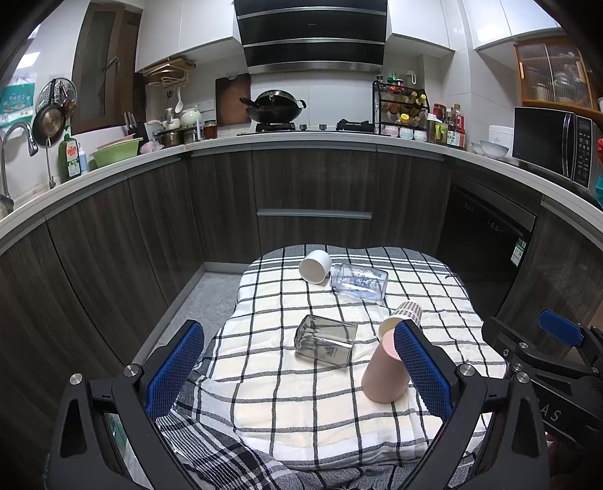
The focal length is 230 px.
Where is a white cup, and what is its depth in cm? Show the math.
Pixel: (315, 267)
Edge pixels: (305, 280), (325, 251)
Size in pixels = √((325 − 305)² + (280 − 251)²) = 35 px
Real size ≈ 8.4 cm
Depth = focal length × real size / size in pixels = 230 × 8.4 / 35 = 55.2 cm
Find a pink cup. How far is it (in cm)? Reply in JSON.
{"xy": [386, 378], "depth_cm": 26.1}
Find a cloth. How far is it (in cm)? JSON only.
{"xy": [304, 419], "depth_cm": 27.0}
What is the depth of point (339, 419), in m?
0.267
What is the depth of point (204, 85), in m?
1.290
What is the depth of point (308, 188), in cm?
110.7
